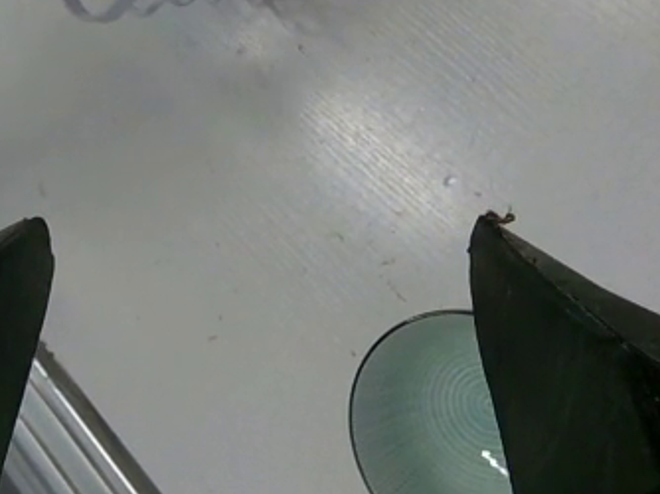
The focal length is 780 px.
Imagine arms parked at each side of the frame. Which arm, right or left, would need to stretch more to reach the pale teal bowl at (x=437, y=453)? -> left
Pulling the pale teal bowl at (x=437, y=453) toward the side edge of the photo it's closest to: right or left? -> right
